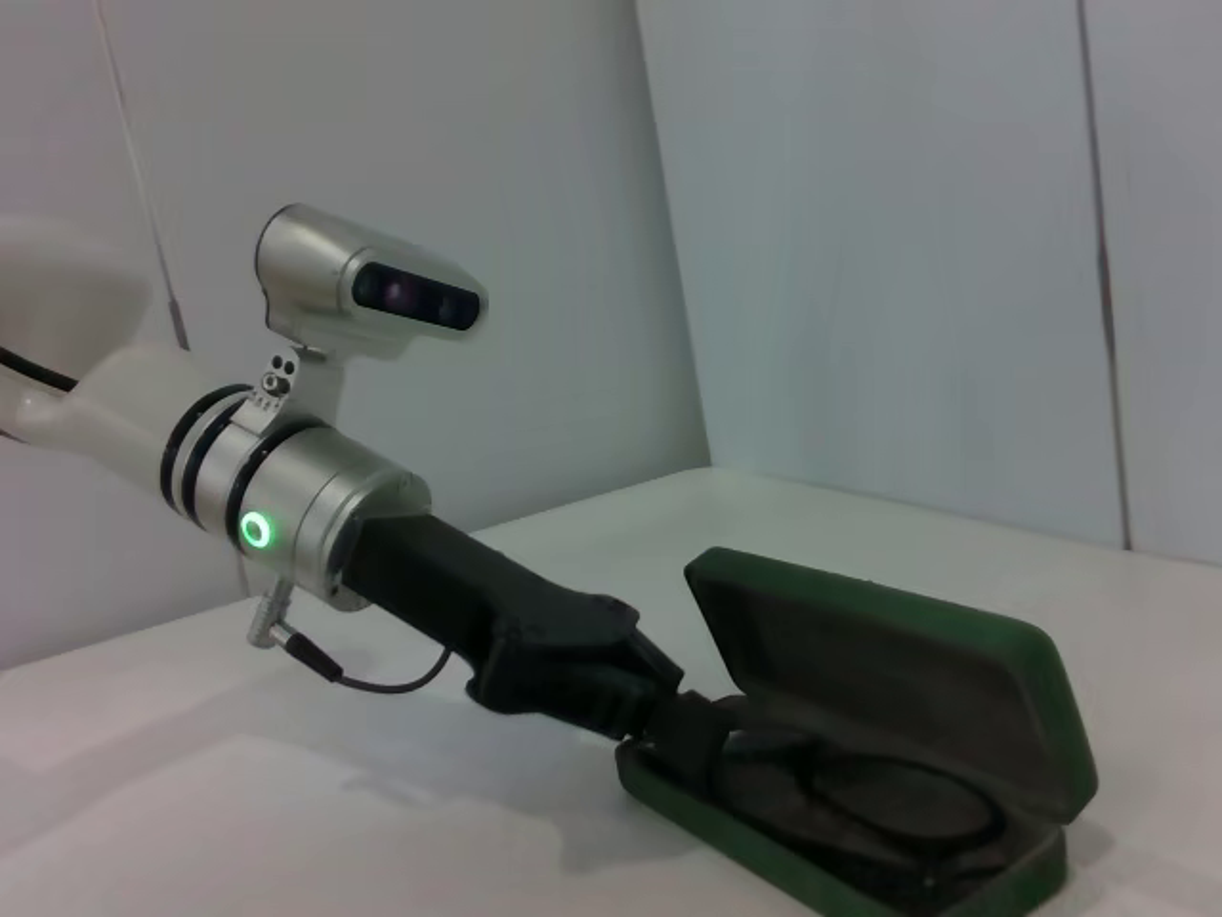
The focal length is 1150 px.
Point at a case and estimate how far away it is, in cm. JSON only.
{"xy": [898, 765], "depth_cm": 39.2}
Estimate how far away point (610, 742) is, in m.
0.50
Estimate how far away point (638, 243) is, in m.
0.93
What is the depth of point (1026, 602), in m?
0.58
